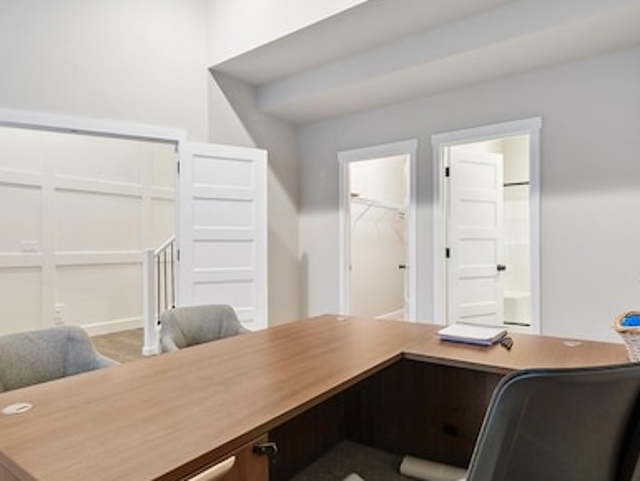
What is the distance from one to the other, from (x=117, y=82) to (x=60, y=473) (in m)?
3.56

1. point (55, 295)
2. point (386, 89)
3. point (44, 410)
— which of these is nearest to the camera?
point (44, 410)

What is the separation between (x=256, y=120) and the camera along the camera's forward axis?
4604 mm

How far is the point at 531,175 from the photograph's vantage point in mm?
3691

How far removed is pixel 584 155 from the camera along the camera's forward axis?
3.44 meters

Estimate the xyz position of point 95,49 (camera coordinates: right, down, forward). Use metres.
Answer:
(-1.79, -1.52, 3.65)

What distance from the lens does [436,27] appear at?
341 cm

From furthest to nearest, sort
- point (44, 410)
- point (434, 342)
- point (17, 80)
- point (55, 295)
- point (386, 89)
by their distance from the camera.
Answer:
point (55, 295), point (386, 89), point (17, 80), point (434, 342), point (44, 410)

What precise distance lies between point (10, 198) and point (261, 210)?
302 centimetres

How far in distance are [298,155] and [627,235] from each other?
3.17 metres

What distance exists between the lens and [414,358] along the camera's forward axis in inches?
70.6

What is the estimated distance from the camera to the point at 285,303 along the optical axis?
4.82m

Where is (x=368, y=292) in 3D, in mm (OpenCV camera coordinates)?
(610, 660, 5721)

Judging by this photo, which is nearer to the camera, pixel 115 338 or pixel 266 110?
pixel 266 110

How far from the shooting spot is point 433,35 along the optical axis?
3.44 meters

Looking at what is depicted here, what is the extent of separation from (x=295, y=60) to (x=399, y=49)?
91cm

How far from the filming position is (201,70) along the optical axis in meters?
4.12

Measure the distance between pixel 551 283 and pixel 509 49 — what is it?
5.81 ft

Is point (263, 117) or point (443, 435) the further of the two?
point (263, 117)

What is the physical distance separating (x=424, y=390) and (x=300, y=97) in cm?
294

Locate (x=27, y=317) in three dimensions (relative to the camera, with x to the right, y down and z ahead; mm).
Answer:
(-3367, 884, 5154)

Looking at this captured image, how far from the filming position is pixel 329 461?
7.67 ft
